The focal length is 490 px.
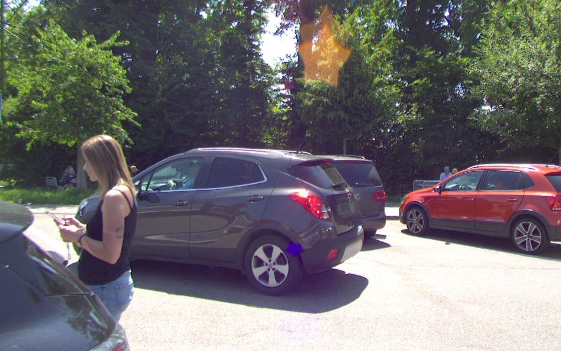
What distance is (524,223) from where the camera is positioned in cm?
832

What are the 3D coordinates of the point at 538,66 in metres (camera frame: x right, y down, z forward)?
(10.20, -4.15, 19.18)

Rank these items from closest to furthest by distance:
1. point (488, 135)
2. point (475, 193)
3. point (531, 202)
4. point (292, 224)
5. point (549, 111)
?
1. point (292, 224)
2. point (531, 202)
3. point (475, 193)
4. point (549, 111)
5. point (488, 135)

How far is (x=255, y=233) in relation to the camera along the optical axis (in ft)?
19.2

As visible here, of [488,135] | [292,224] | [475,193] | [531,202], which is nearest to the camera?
[292,224]

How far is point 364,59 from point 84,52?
402 inches

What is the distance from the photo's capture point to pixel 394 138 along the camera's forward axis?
980 inches

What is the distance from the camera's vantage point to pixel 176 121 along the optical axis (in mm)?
27020

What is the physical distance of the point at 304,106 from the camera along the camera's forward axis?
751 inches

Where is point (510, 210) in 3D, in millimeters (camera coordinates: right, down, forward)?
(4002, 580, 8528)

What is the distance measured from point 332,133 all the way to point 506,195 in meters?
10.5

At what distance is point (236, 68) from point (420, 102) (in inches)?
388

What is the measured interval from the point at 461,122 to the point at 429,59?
11.9 ft

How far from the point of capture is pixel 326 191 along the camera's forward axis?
5.63m

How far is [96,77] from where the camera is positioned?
18.7 meters

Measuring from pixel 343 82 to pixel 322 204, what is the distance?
13.0 m

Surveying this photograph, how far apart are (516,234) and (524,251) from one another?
0.33m

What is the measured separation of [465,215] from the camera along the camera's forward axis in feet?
30.6

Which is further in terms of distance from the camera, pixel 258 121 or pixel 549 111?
pixel 258 121

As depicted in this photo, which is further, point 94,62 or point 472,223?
point 94,62

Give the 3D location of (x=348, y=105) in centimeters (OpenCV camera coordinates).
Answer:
(263, -260, 1901)

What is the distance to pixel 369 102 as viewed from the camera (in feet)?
58.5

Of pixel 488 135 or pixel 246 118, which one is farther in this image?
pixel 246 118
